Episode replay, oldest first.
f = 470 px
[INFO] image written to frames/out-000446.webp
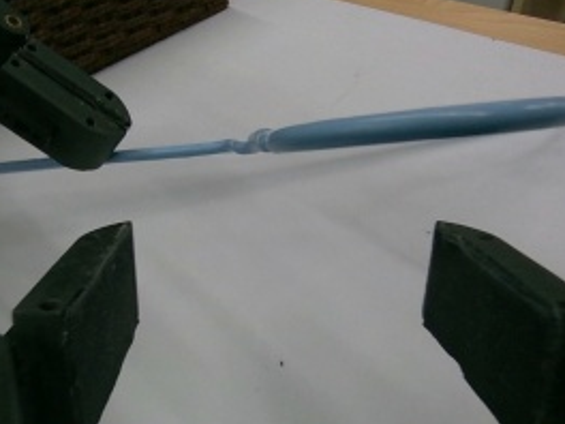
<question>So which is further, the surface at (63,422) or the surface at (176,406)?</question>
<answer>surface at (176,406)</answer>
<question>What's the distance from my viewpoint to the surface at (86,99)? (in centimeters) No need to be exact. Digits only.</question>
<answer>15</answer>
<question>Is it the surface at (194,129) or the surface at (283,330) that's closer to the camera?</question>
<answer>surface at (283,330)</answer>
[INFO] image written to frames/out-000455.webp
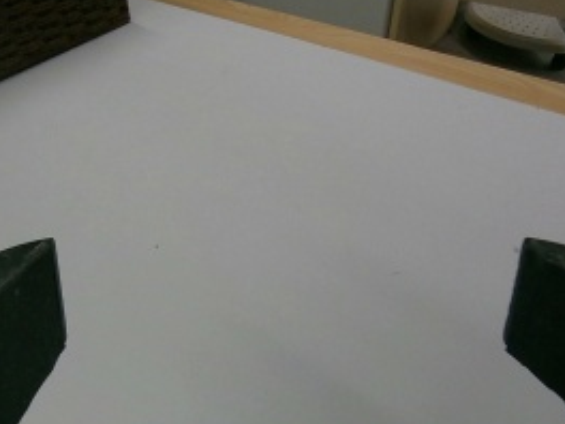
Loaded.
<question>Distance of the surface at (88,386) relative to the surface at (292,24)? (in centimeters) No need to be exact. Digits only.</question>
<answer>47</answer>
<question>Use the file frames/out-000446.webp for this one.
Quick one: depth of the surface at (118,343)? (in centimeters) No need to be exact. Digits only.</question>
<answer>9</answer>
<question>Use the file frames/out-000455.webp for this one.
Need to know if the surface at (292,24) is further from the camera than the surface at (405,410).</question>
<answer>yep</answer>
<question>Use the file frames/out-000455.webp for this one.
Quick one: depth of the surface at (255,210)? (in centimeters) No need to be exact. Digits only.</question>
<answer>30</answer>
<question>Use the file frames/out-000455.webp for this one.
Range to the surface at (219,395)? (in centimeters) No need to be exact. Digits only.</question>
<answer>21</answer>
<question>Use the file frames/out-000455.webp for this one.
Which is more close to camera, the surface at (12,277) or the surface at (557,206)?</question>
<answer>surface at (12,277)</answer>
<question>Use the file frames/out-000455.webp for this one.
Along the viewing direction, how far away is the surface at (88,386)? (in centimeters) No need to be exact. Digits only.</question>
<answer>21</answer>
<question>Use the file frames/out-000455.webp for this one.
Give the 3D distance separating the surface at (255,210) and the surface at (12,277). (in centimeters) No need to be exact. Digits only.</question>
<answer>23</answer>
